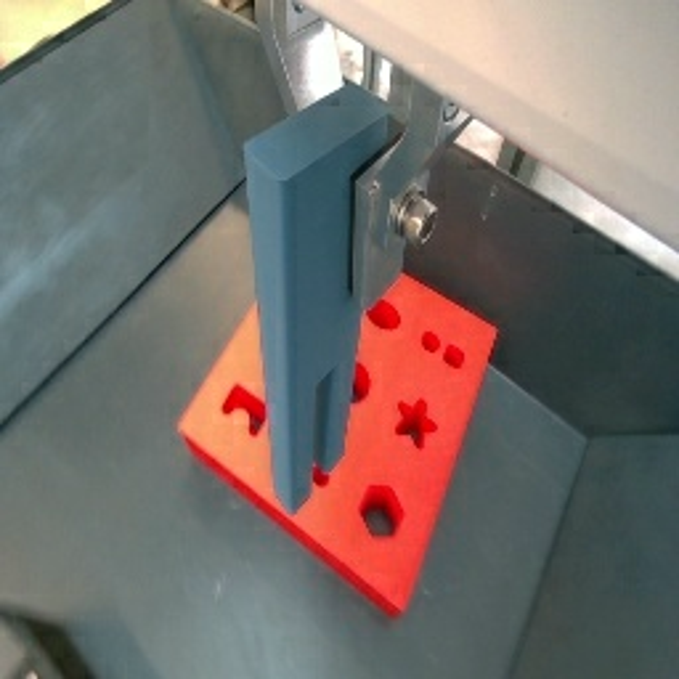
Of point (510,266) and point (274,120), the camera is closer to point (510,266).
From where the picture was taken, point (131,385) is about forty-five centimetres away.
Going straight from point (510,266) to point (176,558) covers thirty-eight centimetres.
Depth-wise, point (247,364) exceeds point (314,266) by twenty-eight centimetres.
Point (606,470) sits thirty-nine centimetres from the camera.
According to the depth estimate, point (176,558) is thirty-eight centimetres from the camera.
